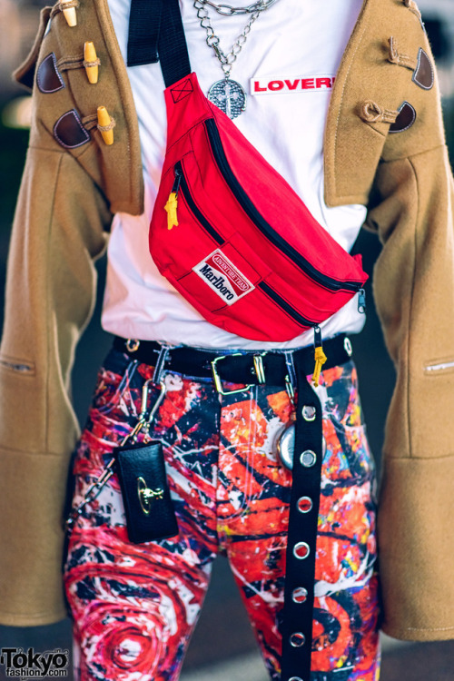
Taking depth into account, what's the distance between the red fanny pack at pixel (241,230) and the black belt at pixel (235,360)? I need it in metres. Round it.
I get 0.2m.
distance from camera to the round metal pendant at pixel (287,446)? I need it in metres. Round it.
Somewhere near 1.5m.
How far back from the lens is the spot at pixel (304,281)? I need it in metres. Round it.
About 1.4m from the camera.
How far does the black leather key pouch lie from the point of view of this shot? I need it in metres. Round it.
Depth: 1.5m.
